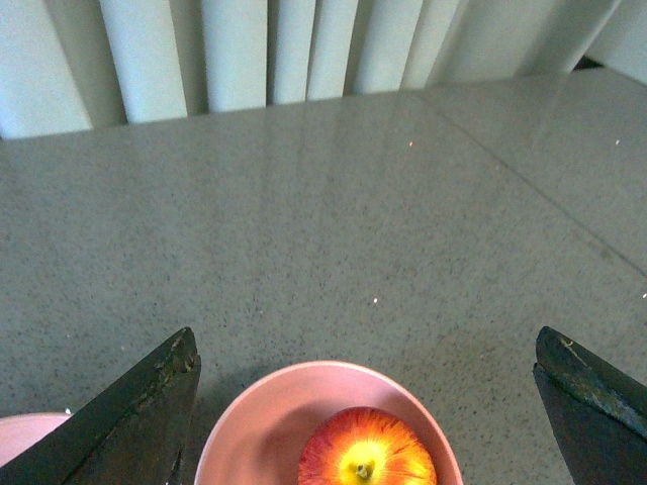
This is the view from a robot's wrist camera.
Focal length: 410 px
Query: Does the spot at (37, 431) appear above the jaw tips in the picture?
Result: No.
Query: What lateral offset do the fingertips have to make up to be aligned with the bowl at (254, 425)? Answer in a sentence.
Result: Lining my fingers up with the bowl takes a sideways move of 0.048 metres left.
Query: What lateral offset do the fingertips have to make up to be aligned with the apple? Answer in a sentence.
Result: Lining my fingers up with the apple takes a sideways move of 0.011 metres right.
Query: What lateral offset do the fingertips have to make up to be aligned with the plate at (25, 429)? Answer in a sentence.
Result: Lining my fingers up with the plate takes a sideways move of 0.169 metres left.
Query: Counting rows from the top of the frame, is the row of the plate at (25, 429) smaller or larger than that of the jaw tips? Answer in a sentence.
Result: The row number is larger for the plate at (25, 429).
